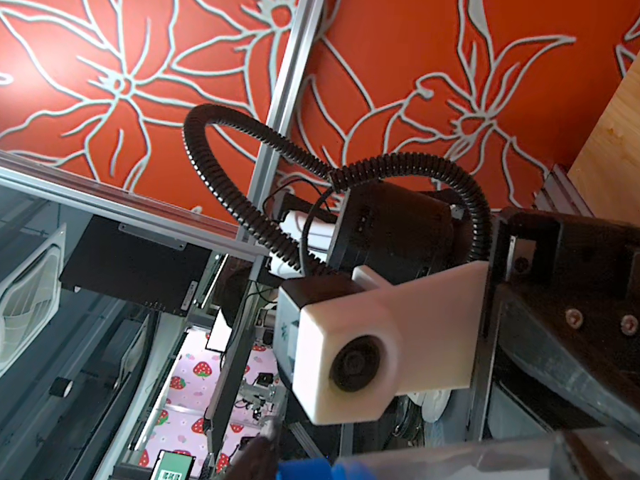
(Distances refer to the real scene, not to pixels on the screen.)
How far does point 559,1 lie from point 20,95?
0.803 meters

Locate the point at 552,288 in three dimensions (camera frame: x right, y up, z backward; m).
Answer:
(0.083, -0.016, -0.159)

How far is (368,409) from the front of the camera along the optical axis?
0.151m

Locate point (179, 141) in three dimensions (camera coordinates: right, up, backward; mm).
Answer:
(-211, 150, -803)

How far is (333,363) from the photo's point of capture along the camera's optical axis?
0.143 m

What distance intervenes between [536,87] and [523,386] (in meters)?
0.578

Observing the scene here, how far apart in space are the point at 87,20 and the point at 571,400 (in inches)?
30.92

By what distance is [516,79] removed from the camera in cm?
61.8

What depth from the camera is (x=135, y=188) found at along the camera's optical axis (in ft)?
2.867

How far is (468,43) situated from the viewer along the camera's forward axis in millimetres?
608

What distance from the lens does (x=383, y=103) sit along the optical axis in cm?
68.0

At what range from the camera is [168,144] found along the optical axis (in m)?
0.810

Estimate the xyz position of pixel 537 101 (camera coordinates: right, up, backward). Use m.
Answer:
(0.314, 0.187, -0.627)

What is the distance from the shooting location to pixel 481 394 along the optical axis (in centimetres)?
16.5

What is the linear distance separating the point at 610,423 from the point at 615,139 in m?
0.546

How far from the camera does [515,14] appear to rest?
57.5 centimetres
